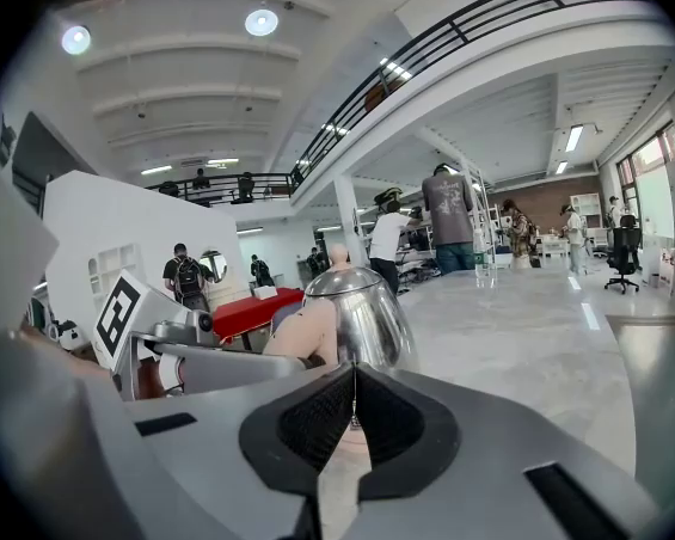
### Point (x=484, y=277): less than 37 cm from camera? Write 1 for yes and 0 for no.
0

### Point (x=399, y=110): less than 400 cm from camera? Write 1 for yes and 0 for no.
1

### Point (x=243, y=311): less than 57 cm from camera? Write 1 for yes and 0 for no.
0

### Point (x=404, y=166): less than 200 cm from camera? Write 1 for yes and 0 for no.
0

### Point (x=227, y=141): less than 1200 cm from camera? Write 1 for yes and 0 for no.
1

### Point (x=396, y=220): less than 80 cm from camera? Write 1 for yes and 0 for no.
0

